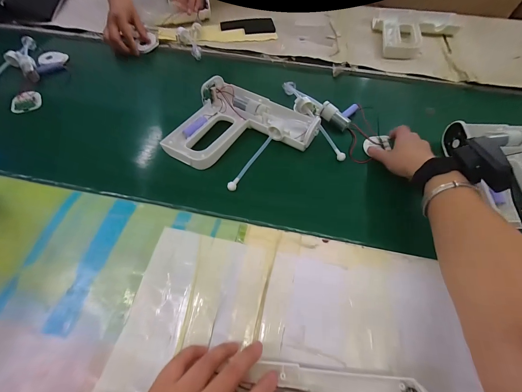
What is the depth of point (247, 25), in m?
0.621
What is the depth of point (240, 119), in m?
0.382
